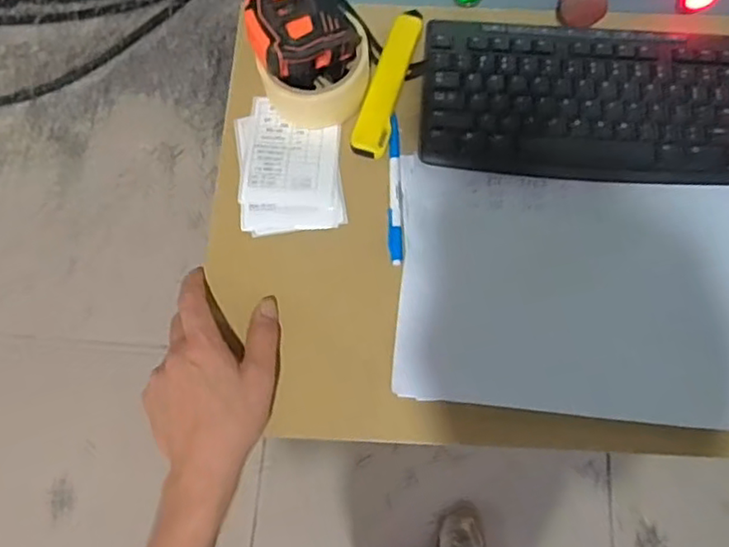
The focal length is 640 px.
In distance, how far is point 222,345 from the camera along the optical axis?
476 mm

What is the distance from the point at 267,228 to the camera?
1.756 ft

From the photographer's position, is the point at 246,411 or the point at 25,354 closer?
the point at 246,411

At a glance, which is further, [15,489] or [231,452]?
[15,489]

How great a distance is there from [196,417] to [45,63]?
173.1cm

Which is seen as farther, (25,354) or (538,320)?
(25,354)

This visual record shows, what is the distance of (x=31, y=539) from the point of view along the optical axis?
1468mm

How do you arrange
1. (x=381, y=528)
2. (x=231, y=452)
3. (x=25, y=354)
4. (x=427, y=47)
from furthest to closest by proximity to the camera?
(x=25, y=354) → (x=381, y=528) → (x=427, y=47) → (x=231, y=452)

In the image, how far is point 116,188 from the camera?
1.729 m

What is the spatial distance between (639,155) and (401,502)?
3.601 feet

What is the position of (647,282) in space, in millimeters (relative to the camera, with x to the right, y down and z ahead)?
(231, 7, 519)

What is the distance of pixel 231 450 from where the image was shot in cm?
45.2

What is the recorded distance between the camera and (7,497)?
4.897ft

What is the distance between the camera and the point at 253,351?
485 millimetres

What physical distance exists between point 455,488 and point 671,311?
1.039m

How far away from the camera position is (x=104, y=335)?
5.228 feet

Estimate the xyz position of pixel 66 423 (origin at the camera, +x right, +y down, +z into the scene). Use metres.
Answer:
(-0.718, 0.361, 1.548)

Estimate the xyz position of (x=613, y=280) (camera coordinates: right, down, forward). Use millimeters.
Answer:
(204, 6, 522)

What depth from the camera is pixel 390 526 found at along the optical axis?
141.6cm

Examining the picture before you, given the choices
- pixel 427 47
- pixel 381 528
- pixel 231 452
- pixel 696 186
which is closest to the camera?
pixel 231 452

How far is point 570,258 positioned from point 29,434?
1.460 m

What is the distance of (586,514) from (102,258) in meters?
1.338

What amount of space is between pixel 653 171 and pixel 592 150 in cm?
5.1
